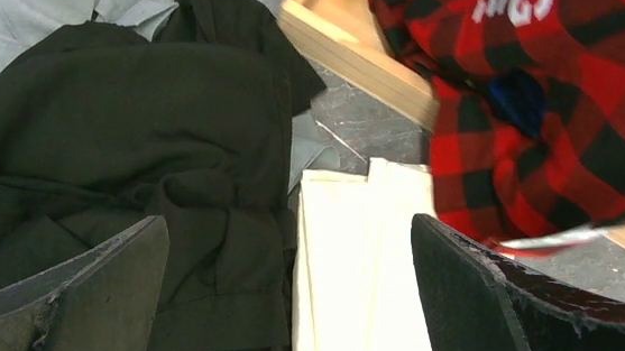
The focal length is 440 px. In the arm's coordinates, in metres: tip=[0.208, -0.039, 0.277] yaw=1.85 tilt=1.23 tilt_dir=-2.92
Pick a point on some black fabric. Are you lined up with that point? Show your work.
Black fabric: at (109, 128)
Spot straight below the gripper: (248, 278)
Offset right in the picture ≈ -0.113 m
Offset up in the picture ≈ 0.115 m
Picture right, in the arm's axes = (cos(yaw), sin(yaw)) = (cos(1.85), sin(1.85)) = (-0.276, 0.961)
Picture up, in the arm's axes = (-sin(yaw), cos(yaw)) = (-0.961, -0.276)
Move = offset right * picture right + offset up * picture up = -0.113 * (-0.276, 0.961) + 0.115 * (-0.961, -0.276) = (-0.079, -0.140) m
Target = tip + move = (0.208, -0.039) + (-0.079, -0.140) = (0.129, -0.179) m
Distance to move = sqrt((-0.079)^2 + (-0.140)^2) = 0.161 m
Lined up (within 0.02 m)? 0.161 >= 0.02, so no
